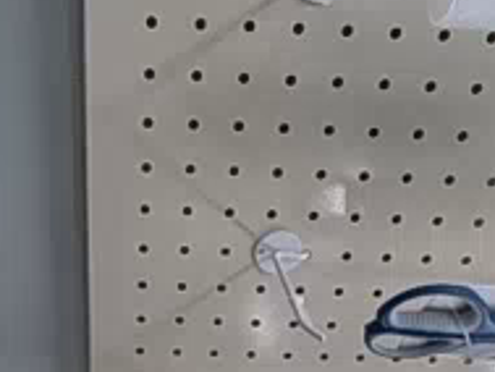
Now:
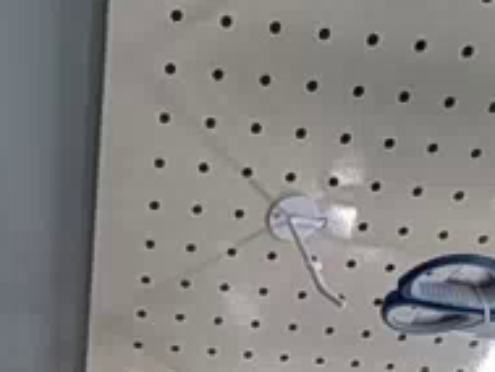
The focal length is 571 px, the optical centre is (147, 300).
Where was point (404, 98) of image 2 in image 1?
[374, 133]
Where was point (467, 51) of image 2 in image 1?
[430, 86]
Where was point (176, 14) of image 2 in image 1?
[149, 72]
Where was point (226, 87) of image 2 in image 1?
[202, 136]
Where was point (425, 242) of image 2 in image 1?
[409, 266]
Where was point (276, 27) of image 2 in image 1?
[244, 78]
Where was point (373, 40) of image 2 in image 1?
[338, 83]
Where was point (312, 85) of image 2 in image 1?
[284, 127]
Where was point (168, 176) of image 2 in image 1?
[154, 221]
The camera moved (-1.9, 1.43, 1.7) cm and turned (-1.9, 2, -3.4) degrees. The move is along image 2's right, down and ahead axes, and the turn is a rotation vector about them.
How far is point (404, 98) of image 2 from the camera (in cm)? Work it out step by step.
Match in image 1: (374, 133)
Lens distortion: small
With the camera's turn undone = (374, 133) rotated by (1.9, -2, 3.4) degrees = (363, 128)
Shift in x = 363 - 404 = -41 px
Pixels from centre = 363 - 147 = 216 px
Depth = (focal length × move right - pixels from centre × move ahead) / shift = (571 × (-1.9) - 216 × 1.7) / (-41) = (-1084.9 - 367.2) / (-41) = -1452.1 / (-41) = 35.4 cm
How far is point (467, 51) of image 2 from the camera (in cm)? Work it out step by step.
Match in image 1: (430, 86)
Lens distortion: small
With the camera's turn undone = (430, 86) rotated by (1.9, -2, 3.4) degrees = (422, 85)
Shift in x = 422 - 467 = -45 px
Pixels from centre = 422 - 147 = 275 px
Depth = (focal length × move right - pixels from centre × move ahead) / shift = (571 × (-1.9) - 275 × 1.7) / (-45) = (-1084.9 - 467.5) / (-45) = -1552.4 / (-45) = 34.5 cm
